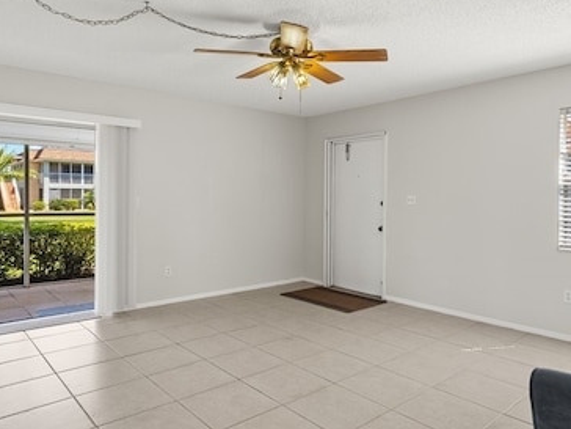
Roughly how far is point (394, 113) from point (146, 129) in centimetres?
294

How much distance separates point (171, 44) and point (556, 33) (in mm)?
2878

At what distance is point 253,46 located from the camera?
3.36 m

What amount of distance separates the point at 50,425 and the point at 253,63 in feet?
10.0

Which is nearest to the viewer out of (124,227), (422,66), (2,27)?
(2,27)

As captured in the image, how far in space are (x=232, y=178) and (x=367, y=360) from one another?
310 centimetres

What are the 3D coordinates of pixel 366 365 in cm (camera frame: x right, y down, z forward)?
(62, 115, 340)

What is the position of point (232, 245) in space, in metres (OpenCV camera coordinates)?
(-0.69, 0.41, 5.81)

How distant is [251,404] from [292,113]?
4336mm

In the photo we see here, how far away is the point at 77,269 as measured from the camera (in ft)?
22.5

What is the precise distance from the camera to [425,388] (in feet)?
9.80

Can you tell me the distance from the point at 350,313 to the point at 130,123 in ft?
10.4

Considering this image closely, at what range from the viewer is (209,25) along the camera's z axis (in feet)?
9.85

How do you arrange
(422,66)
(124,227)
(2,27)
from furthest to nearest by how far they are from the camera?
(124,227)
(422,66)
(2,27)

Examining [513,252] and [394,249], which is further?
[394,249]

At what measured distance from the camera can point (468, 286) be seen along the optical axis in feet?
15.2

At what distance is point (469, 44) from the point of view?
333cm

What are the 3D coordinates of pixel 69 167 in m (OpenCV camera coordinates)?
(-3.23, -0.72, 6.62)

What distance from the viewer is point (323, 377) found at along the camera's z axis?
3169 mm

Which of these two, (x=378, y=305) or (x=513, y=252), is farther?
(x=378, y=305)

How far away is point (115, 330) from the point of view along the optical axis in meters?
4.22

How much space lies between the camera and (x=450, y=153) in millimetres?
4703

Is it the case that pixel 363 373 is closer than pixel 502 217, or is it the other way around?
pixel 363 373
